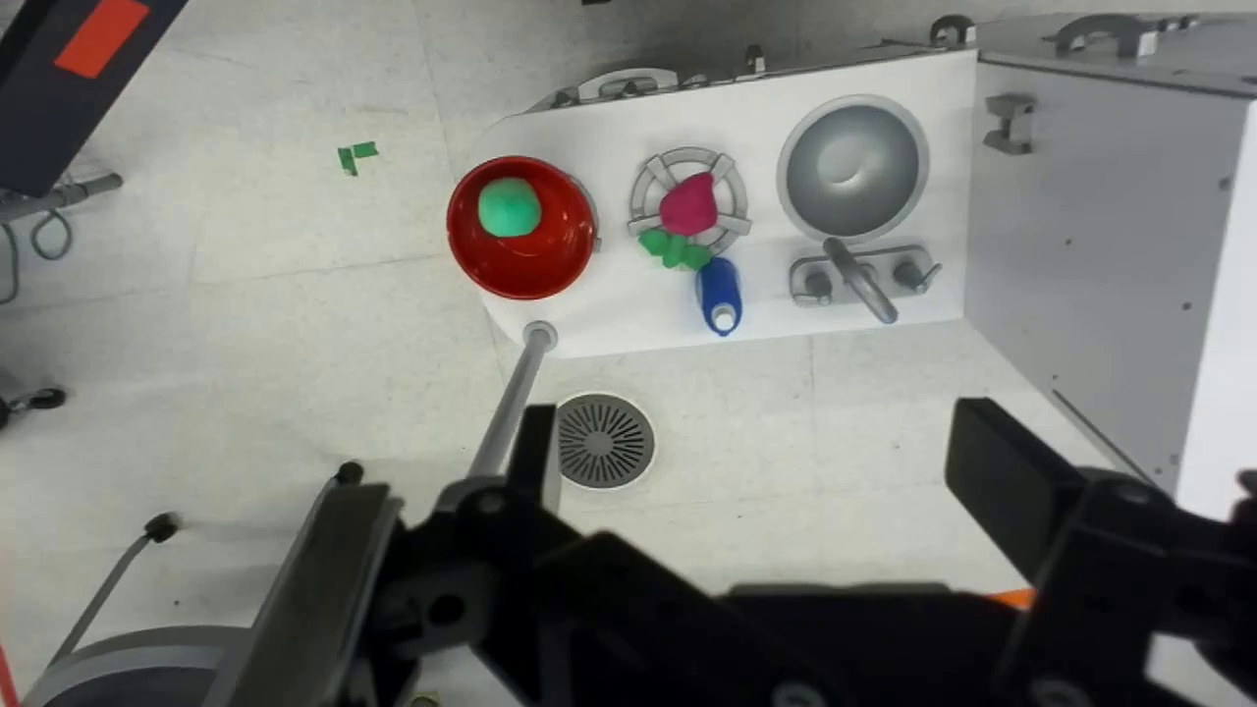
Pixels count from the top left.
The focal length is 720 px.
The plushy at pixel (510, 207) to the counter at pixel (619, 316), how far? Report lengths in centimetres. approximately 19.6 cm
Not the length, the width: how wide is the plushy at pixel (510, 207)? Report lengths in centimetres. approximately 6.6 cm
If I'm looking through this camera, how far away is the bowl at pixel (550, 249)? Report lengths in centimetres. approximately 81.3 cm
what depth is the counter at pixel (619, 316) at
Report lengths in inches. approximately 34.2 in
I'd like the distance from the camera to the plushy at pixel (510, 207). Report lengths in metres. approximately 0.747 m
